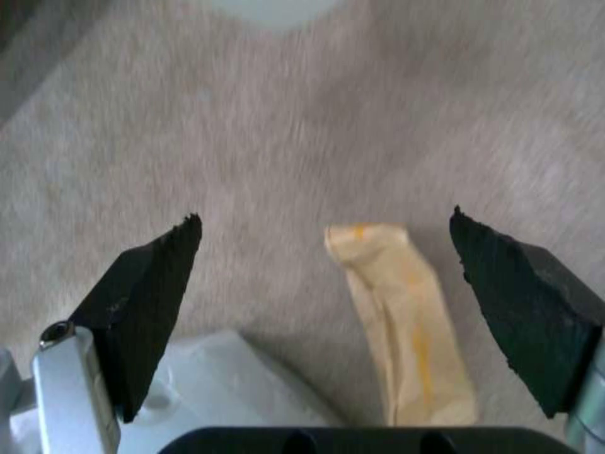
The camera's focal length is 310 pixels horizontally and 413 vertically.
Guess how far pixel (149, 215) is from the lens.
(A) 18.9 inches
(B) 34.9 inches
(A) 18.9 inches
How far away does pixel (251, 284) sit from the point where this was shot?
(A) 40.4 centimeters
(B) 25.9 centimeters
(A) 40.4 centimeters
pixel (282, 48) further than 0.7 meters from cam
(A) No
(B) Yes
(A) No
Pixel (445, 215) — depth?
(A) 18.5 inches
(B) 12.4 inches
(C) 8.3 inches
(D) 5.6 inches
(B) 12.4 inches
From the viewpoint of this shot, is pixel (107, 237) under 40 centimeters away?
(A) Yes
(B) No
(B) No
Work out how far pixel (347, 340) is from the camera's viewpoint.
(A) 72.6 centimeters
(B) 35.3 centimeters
(B) 35.3 centimeters
